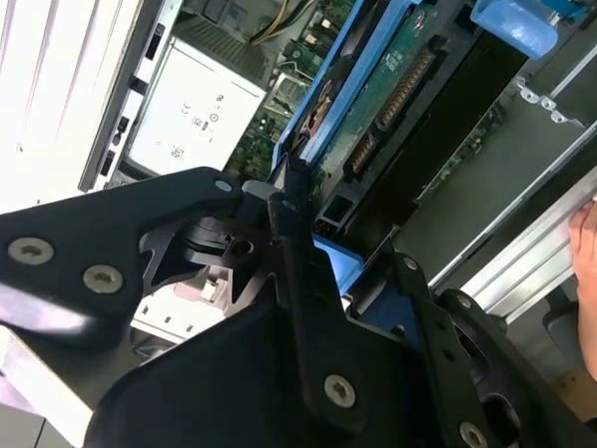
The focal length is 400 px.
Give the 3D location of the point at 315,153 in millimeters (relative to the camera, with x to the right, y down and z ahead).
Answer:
(6, -26, 146)

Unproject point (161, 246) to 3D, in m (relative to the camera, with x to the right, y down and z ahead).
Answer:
(-0.033, 0.005, 0.094)

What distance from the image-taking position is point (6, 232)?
0.220ft

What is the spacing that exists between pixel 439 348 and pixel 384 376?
0.016 metres

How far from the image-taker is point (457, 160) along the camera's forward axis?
0.484m

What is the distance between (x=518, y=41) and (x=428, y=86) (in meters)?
0.023

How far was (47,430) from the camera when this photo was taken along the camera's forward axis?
3.826 ft

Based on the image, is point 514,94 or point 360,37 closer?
point 360,37

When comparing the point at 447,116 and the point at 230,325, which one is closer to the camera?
the point at 230,325

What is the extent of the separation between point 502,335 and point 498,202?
11.62 inches

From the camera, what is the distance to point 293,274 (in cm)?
8.4

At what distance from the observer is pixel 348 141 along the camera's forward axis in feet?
0.418

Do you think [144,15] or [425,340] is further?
[144,15]

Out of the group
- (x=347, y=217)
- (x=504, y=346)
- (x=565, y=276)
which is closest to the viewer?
(x=504, y=346)

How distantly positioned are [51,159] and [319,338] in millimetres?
566

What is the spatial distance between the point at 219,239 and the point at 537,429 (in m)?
0.086

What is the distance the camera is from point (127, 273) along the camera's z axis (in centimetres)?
7.2

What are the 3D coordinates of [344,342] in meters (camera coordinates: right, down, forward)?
(0.009, 0.022, 0.075)

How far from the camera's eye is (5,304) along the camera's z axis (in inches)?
2.43

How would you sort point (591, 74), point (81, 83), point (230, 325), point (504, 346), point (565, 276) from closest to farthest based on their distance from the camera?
1. point (230, 325)
2. point (504, 346)
3. point (591, 74)
4. point (81, 83)
5. point (565, 276)

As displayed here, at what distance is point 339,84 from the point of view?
6.24 inches

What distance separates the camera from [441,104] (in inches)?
4.33

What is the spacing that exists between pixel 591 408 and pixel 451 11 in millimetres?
2438
